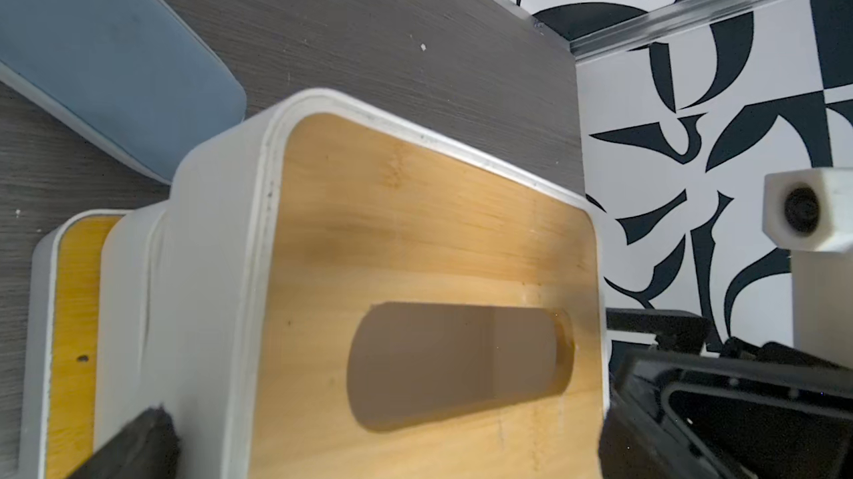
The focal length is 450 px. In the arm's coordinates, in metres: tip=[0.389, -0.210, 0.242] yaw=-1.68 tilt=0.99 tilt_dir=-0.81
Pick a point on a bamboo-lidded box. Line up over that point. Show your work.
Bamboo-lidded box: at (366, 477)
Where the gripper would land: (353, 427)
Offset right in the picture ~ 0.005 m
Offset up in the picture ~ -0.011 m
Picture right, in the arm's axes = (cos(yaw), sin(yaw)) = (cos(-1.68), sin(-1.68)) = (-0.109, -0.994)
Picture up, in the arm's axes = (-sin(yaw), cos(yaw)) = (0.994, -0.109)
Move = offset right * picture right + offset up * picture up = 0.005 * (-0.109, -0.994) + (-0.011) * (0.994, -0.109) = (-0.011, -0.004) m
Target = tip + move = (0.389, -0.210) + (-0.011, -0.004) = (0.378, -0.214) m
Length of the move = sqrt((-0.011)**2 + (-0.004)**2) = 0.012 m
Already lined up (within 0.02 m)? 0.012 < 0.02, so yes
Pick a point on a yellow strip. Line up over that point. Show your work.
Yellow strip: at (71, 388)
Where the gripper would land: (353, 427)
Offset right in the picture ~ -0.031 m
Offset up in the picture ~ -0.003 m
Picture right, in the arm's axes = (cos(yaw), sin(yaw)) = (cos(-1.68), sin(-1.68)) = (-0.109, -0.994)
Picture up, in the arm's axes = (-sin(yaw), cos(yaw)) = (0.994, -0.109)
Move = offset right * picture right + offset up * picture up = -0.031 * (-0.109, -0.994) + (-0.003) * (0.994, -0.109) = (0.000, 0.031) m
Target = tip + move = (0.389, -0.210) + (0.000, 0.031) = (0.389, -0.179) m
Length of the move = sqrt(0.000**2 + 0.031**2) = 0.031 m
Already lined up (within 0.02 m)? 0.031 >= 0.02, so no
